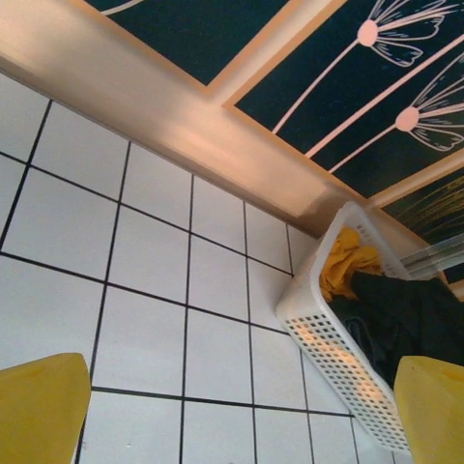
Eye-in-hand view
Q: What's the straight-line gap from fingertip to the white lattice basket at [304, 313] in centimetres?
A: 40.4 centimetres.
